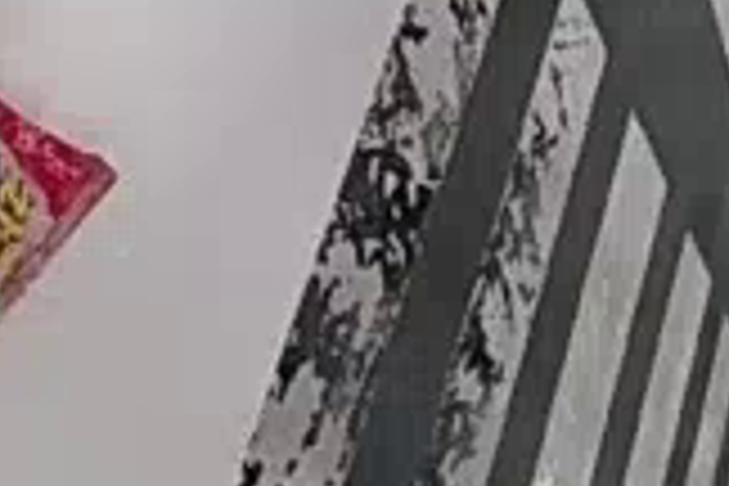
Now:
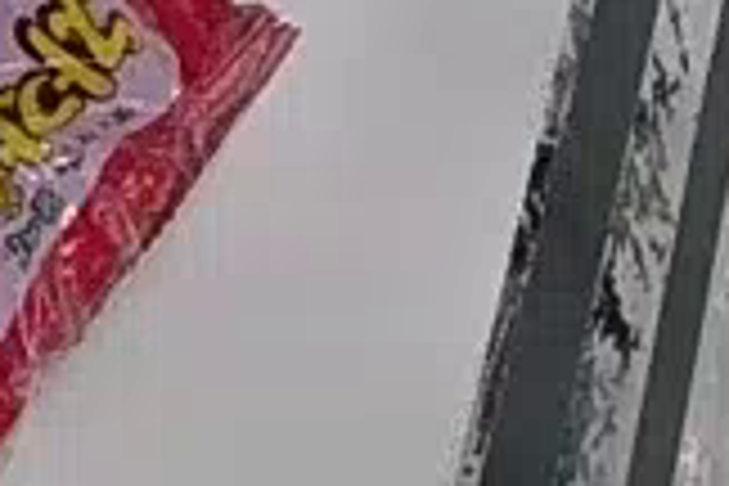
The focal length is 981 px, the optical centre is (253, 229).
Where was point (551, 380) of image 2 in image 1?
[415, 407]
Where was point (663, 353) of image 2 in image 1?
[524, 388]
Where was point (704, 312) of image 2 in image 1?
[566, 352]
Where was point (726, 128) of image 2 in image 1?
[600, 182]
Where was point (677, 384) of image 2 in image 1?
[536, 417]
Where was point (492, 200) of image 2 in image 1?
[288, 263]
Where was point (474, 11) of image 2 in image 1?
[282, 119]
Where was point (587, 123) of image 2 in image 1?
[467, 170]
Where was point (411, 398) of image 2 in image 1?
[207, 411]
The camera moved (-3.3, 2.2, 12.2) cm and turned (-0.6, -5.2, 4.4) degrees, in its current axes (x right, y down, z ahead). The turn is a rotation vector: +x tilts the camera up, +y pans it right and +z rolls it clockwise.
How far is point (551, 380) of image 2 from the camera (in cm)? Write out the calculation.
In image 1: (415, 407)
Lens distortion: small
Corrected for the turn = (415, 407) rotated by (0.6, 5.2, -4.4) degrees = (521, 383)
Shift in x = 521 - 551 = -30 px
Pixels from centre = 521 - 253 = 268 px
Depth = (focal length * move right - pixels from centre * move ahead) / shift = (981 * (-3.3) - 268 * 12.2) / (-30) = (-3237.3 - 3269.6) / (-30) = -6506.9 / (-30) = 216.9 cm
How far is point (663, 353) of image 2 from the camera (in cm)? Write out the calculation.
In image 1: (524, 388)
Lens distortion: small
Corrected for the turn = (524, 388) rotated by (0.6, 5.2, -4.4) degrees = (633, 357)
Shift in x = 633 - 663 = -30 px
Pixels from centre = 633 - 253 = 380 px
Depth = (focal length * move right - pixels from centre * move ahead) / shift = (981 * (-3.3) - 380 * 12.2) / (-30) = (-3237.3 - 4636) / (-30) = -7873.3 / (-30) = 262.4 cm
